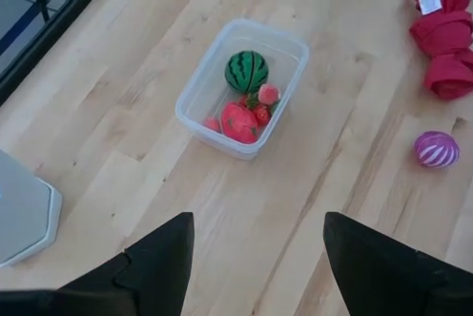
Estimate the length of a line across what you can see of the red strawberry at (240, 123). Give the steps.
True size ≈ 4.6 cm
Edge pixels: (222, 123), (257, 123)
Size in the image = 257 - 222 = 35 px
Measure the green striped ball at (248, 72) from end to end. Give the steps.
True size ≈ 6.0 cm
Edge pixels: (225, 72), (268, 72)
Size in the image = 268 - 225 = 43 px
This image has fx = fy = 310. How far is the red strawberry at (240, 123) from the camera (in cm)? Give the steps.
Distance from the camera = focal length * true size / size in the image = 310 * 4.6 / 35 = 40.7 cm
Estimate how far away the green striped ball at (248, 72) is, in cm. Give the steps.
Distance from the camera = focal length * true size / size in the image = 310 * 6.0 / 43 = 43.3 cm
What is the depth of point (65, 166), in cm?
44.8
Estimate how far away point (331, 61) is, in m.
0.487
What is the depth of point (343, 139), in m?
0.447
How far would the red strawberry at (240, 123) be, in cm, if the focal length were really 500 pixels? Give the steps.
Distance from the camera = focal length * true size / size in the image = 500 * 4.6 / 35 = 65.7 cm
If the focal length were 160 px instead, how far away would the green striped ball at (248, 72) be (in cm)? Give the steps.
Distance from the camera = focal length * true size / size in the image = 160 * 6.0 / 43 = 22.3 cm
